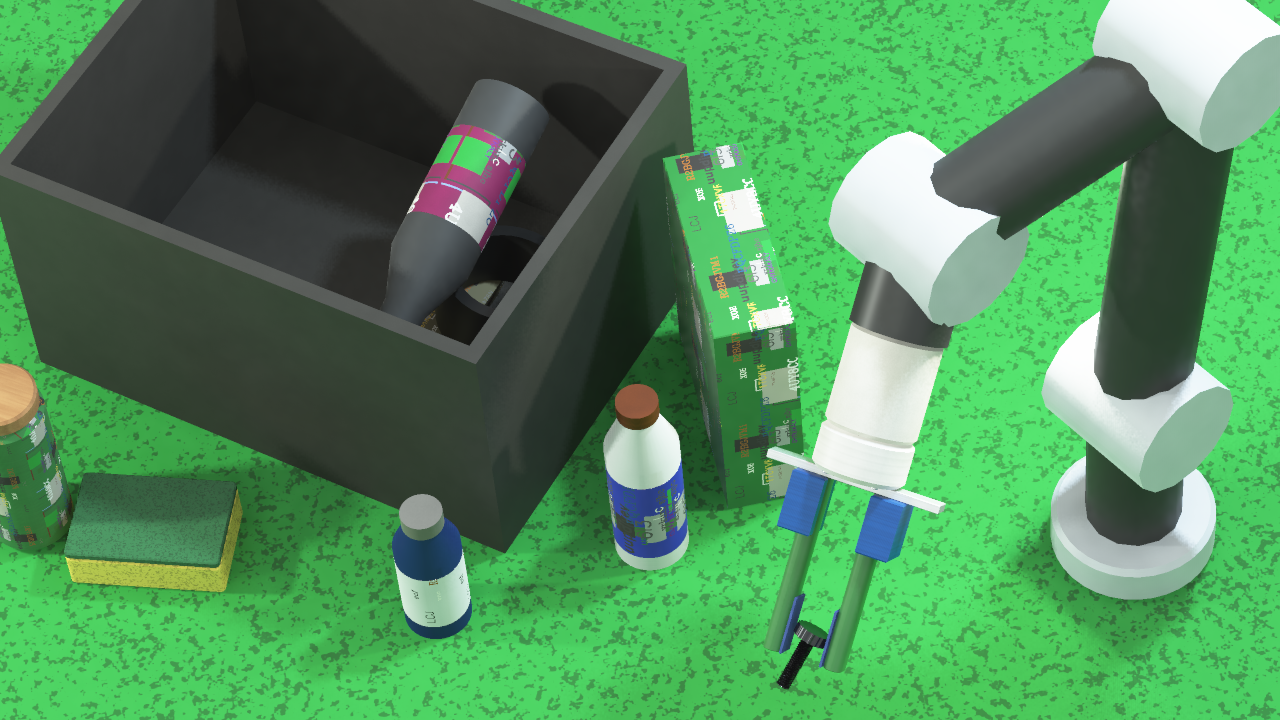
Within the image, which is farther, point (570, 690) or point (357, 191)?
point (357, 191)

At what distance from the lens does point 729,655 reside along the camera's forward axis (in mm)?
3125

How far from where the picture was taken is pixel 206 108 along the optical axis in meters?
3.399

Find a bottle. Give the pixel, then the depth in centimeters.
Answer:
(431,569), 308.4 centimeters

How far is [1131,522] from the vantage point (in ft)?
10.157

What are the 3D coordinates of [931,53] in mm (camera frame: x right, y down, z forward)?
(226, -237, 3459)

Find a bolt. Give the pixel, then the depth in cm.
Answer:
(802, 651), 293.5 cm

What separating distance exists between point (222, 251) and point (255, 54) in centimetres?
36.4

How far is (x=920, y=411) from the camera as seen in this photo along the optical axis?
289.4cm

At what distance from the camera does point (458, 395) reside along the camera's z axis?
10.042ft

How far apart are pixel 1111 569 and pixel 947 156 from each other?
390 mm

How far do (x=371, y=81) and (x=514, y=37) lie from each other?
0.177 metres

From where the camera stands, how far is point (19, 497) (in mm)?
3165

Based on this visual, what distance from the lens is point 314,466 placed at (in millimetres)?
3237

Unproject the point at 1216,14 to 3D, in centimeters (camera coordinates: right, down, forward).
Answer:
(35.6, -21.4, 276.4)

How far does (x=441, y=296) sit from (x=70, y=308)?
0.925 ft

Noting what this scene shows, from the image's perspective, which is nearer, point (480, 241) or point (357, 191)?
point (480, 241)

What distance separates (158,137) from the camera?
3.346 metres

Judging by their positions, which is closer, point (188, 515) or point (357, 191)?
point (188, 515)
